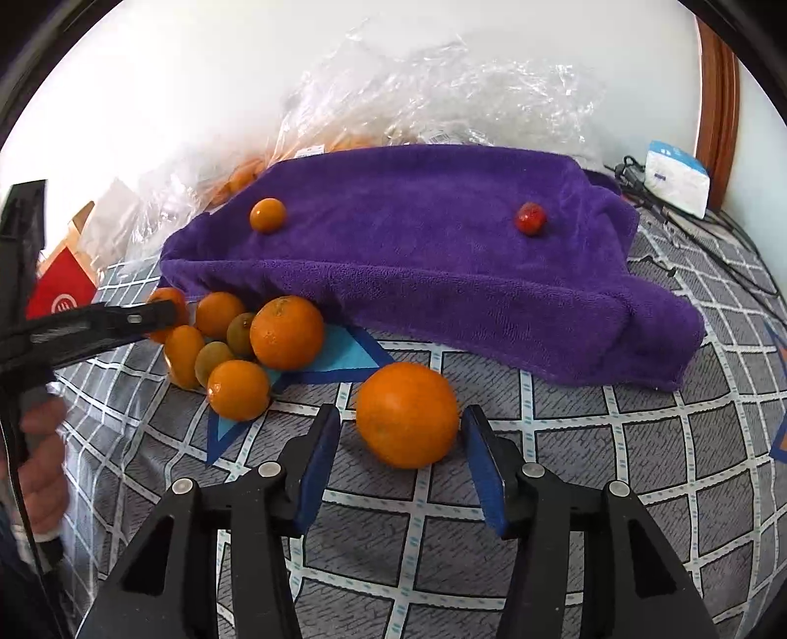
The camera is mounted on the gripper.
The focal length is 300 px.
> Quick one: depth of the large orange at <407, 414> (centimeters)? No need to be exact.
10 centimeters
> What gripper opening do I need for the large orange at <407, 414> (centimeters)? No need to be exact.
4 centimeters
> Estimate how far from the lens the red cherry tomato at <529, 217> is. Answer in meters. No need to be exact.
0.18 meters
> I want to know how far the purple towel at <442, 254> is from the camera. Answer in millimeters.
187 millimeters
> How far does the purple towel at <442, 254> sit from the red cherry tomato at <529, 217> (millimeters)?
67 millimeters
